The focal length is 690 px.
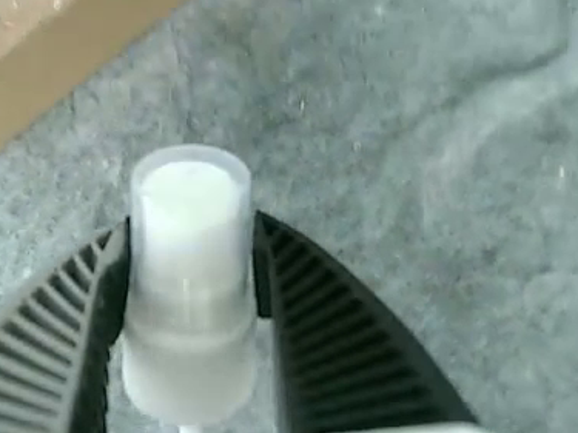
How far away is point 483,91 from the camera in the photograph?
0.226 metres

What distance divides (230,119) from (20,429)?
0.528 ft

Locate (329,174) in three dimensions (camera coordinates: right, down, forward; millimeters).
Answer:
(13, -14, 228)

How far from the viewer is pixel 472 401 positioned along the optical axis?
0.218 m

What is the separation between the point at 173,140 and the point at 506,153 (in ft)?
0.353

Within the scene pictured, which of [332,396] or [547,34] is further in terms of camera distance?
[547,34]

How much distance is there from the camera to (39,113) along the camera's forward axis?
23.9 cm

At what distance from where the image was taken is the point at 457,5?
8.99 inches

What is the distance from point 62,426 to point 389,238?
0.505ft

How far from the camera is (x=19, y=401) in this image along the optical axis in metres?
0.088

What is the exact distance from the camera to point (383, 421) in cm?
8.8

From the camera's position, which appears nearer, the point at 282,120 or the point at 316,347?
the point at 316,347

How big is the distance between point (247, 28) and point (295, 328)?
0.508 ft

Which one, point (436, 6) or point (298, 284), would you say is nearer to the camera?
point (298, 284)

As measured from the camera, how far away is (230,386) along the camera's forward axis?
135 mm

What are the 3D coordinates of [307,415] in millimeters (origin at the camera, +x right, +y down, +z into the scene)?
(2, 24, 89)

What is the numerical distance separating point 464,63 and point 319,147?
0.174 feet

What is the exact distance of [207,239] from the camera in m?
0.118

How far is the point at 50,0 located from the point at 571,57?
17.9cm

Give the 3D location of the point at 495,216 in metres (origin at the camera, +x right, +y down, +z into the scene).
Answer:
(0.063, 0.000, 0.222)

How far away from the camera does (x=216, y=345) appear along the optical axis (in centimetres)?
12.8
